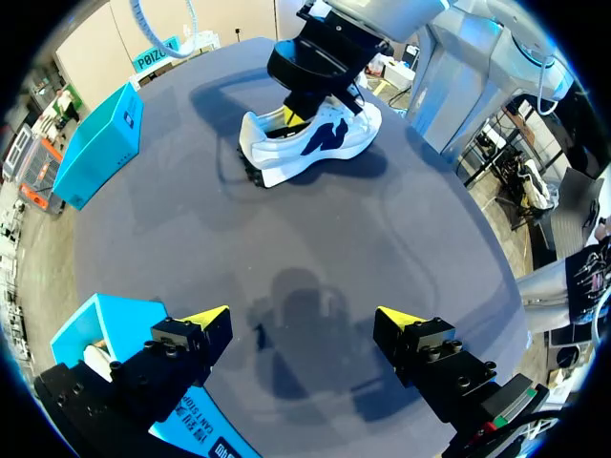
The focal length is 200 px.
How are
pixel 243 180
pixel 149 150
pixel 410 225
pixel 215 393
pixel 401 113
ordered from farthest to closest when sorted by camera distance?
pixel 401 113, pixel 149 150, pixel 243 180, pixel 410 225, pixel 215 393

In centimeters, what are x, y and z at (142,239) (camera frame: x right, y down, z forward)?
(-31.1, 1.0, 29.8)

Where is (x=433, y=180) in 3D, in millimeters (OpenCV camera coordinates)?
(269, -110, 345)

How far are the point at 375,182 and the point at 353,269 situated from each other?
16.2 cm

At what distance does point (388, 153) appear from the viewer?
0.364 meters

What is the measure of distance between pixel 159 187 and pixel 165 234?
0.115 meters

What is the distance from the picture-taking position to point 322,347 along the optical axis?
0.250 meters

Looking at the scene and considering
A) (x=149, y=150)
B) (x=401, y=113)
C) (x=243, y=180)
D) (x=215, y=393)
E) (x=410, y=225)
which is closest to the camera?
(x=215, y=393)

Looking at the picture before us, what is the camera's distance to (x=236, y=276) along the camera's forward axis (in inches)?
11.11

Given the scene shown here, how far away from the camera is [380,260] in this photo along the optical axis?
292 millimetres

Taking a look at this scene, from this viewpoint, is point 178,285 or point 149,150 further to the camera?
point 149,150

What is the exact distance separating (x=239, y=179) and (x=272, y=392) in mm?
353

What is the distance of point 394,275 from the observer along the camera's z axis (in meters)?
0.285

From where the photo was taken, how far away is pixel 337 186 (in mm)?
334

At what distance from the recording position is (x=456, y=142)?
0.581 m

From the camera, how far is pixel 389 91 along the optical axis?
167.4cm

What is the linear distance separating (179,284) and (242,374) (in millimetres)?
171

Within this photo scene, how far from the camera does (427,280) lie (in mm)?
281

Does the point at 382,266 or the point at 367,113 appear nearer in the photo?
the point at 382,266

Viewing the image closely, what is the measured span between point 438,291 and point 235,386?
0.357 m

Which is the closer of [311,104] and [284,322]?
[311,104]

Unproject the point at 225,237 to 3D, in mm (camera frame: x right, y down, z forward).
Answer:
(-123, 5, 302)

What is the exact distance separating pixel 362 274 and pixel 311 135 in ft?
0.718
